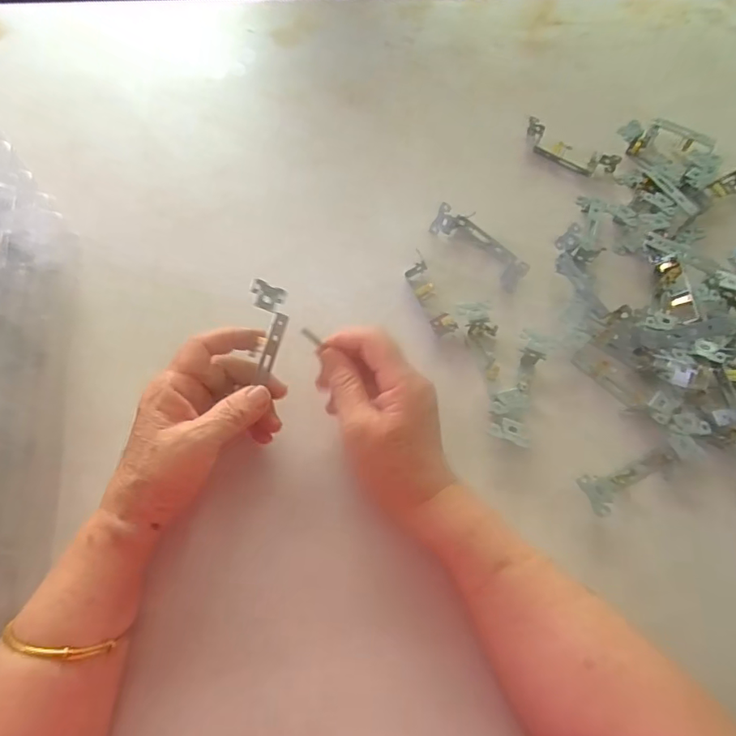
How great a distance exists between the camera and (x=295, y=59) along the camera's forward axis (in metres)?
0.608

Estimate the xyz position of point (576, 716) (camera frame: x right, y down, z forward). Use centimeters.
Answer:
(11.9, 20.0, 28.7)

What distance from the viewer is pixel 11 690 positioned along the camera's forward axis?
275mm

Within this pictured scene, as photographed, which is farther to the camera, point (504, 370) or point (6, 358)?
point (504, 370)

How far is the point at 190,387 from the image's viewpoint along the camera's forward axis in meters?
0.346

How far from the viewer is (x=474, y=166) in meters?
0.552

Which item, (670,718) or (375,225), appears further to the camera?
(375,225)

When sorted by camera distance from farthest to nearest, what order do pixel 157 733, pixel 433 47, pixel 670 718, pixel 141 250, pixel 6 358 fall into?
pixel 433 47
pixel 141 250
pixel 6 358
pixel 157 733
pixel 670 718

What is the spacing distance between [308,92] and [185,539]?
1.642ft

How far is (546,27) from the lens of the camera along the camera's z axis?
0.631 meters

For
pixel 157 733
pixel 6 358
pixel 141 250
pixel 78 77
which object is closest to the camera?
pixel 157 733

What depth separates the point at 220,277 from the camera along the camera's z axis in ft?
1.563

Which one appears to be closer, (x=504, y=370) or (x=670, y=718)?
(x=670, y=718)

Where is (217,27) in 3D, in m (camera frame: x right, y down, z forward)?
(-0.184, -0.416, 0.615)

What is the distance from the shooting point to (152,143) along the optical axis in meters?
0.520

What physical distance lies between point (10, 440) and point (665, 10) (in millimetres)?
909

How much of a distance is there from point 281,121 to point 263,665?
524mm

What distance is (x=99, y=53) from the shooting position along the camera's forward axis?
0.583 m

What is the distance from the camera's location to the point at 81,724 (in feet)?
0.938

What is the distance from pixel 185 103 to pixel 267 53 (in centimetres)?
13.1

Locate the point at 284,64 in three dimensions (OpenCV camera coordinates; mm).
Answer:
(-100, -363, 600)

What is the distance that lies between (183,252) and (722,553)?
0.531m

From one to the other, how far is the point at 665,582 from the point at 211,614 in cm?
34.2
